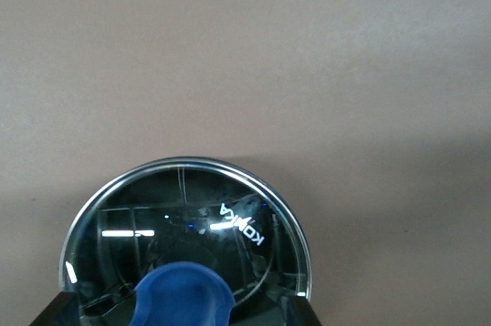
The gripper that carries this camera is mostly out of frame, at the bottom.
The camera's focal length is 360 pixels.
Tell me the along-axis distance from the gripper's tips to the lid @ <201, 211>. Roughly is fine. Approximately 3 inches.
